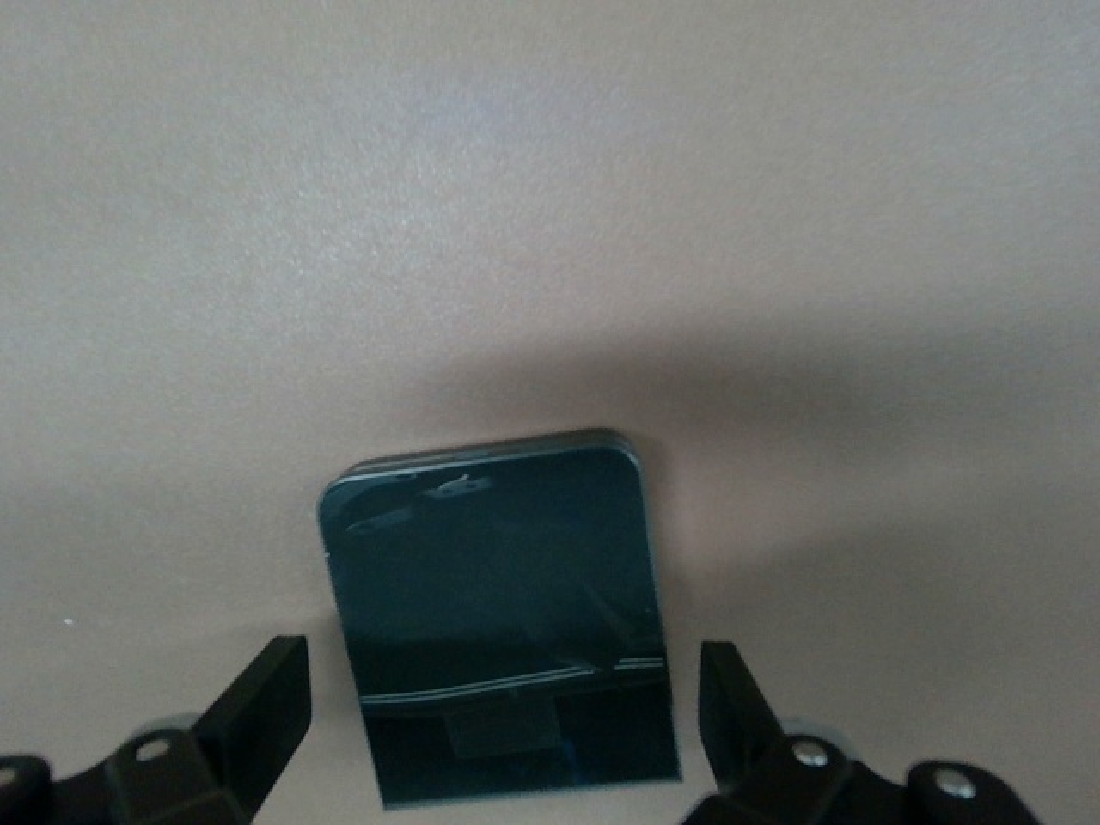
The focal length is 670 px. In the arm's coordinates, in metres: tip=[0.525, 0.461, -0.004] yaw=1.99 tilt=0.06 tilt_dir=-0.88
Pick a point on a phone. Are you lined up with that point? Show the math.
Phone: at (494, 585)
Where the gripper would land: (510, 657)
Gap right in the picture ~ -0.003 m
Gap up in the picture ~ 0.022 m
Picture right, in the arm's axes = (cos(yaw), sin(yaw)) = (cos(1.99), sin(1.99)) = (-0.407, 0.913)
Picture up, in the arm's axes = (-sin(yaw), cos(yaw)) = (-0.913, -0.407)
Move = gap right * picture right + gap up * picture up = -0.003 * (-0.407, 0.913) + 0.022 * (-0.913, -0.407) = (-0.019, -0.012) m
Target = tip + move = (0.525, 0.461) + (-0.019, -0.012) = (0.506, 0.449) m
Length of the move = sqrt((-0.019)**2 + (-0.012)**2) = 0.022 m
Lined up (within 0.02 m)? 0.022 >= 0.02, so no
